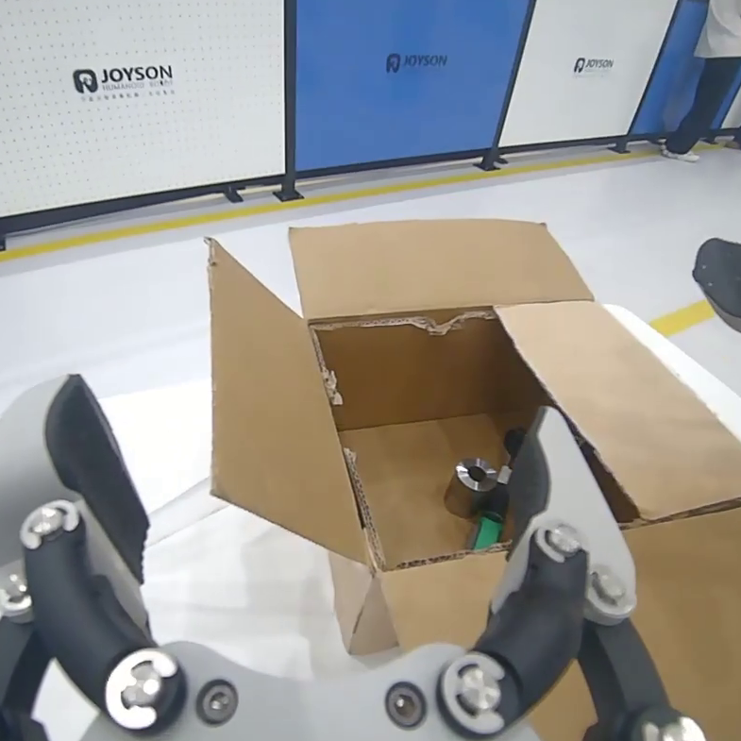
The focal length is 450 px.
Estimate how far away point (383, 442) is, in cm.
50.5
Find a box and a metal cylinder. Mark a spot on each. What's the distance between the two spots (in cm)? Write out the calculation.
Box: pixel (430, 336), depth: about 44.2 cm
Metal cylinder: pixel (476, 479), depth: about 43.4 cm
Difference in the image plane: about 14.4 cm
Depth difference = 44.2 - 43.4 = 0.8 cm
Straight-line distance = sqrt(difference in the image plane^2 + depth difference^2) = sqrt(14.4^2 + 0.8^2) = 14.4 cm
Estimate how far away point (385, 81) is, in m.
2.33
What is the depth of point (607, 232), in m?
2.34
